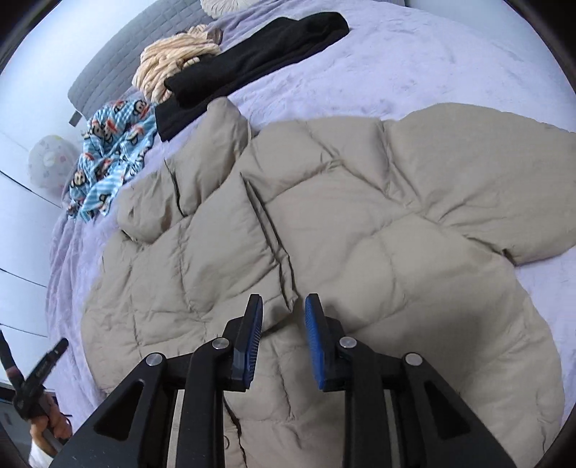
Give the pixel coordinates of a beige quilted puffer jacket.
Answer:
[360,234]

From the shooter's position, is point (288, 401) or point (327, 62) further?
point (327, 62)

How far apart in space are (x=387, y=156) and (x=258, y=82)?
29.9 cm

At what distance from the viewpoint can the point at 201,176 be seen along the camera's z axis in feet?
0.67

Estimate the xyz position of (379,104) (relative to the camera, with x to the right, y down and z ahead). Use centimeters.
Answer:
(11.6, -16.7, 20.0)

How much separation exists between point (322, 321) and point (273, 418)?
0.10 m

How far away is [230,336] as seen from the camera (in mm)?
87

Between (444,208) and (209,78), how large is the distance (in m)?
0.44

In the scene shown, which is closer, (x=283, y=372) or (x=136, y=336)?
(x=283, y=372)

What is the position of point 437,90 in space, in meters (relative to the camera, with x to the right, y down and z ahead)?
(0.197, -0.198, 0.170)

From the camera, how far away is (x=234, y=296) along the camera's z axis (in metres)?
0.17

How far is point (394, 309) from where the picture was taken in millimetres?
122

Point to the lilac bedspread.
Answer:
(396, 64)

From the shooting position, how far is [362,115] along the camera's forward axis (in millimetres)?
204

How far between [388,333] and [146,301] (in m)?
0.22

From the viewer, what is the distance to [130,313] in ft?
0.66

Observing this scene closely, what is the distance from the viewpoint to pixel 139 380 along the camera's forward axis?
5.4 centimetres

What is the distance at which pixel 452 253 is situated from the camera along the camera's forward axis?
111mm

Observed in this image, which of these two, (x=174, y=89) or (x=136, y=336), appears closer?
(x=136, y=336)
